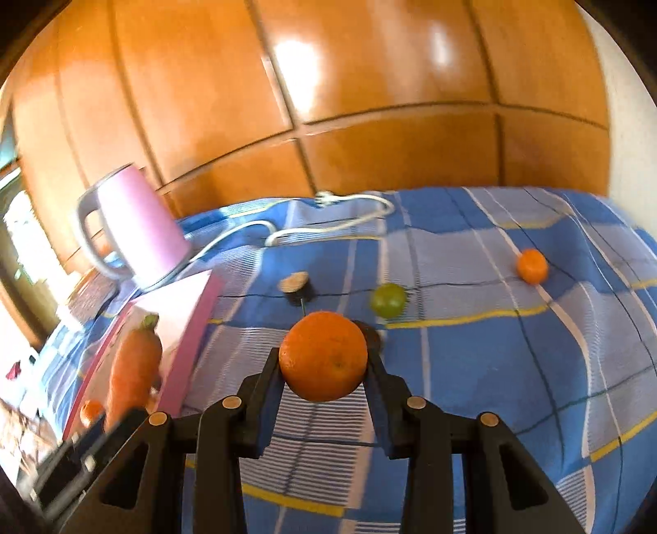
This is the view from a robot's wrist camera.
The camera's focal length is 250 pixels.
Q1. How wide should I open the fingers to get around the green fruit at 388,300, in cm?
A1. 3.4

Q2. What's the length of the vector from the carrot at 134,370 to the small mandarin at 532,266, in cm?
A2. 33.7

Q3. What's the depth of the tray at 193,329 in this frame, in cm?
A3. 24.3

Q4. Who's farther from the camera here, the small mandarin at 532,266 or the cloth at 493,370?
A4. small mandarin

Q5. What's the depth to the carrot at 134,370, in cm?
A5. 11.4

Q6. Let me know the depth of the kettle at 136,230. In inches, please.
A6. 13.9

